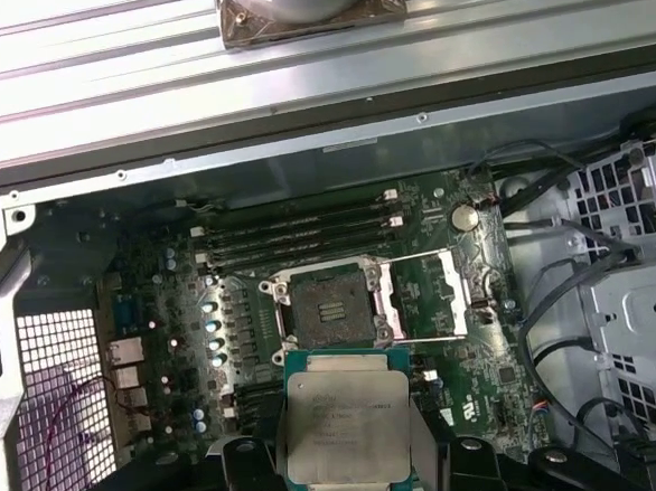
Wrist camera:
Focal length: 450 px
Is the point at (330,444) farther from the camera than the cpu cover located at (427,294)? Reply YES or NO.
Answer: NO
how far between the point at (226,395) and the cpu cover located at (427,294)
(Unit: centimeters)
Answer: Estimated: 17 cm.
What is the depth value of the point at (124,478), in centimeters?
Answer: Estimated at 10 cm.
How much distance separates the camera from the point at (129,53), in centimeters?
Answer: Maybe 38 cm.
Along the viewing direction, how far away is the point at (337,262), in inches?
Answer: 13 in, roughly.
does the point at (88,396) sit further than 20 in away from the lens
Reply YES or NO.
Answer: NO
